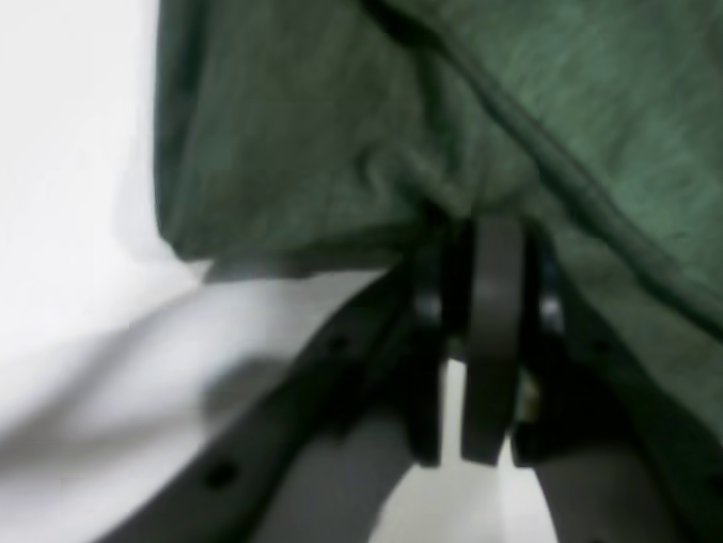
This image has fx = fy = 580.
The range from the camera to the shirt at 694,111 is 16 centimeters.
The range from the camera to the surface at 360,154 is 12 centimeters.
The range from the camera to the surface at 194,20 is 12 centimeters.
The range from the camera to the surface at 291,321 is 13 centimeters.
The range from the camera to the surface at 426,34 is 12 centimeters.
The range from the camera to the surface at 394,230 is 12 centimeters.
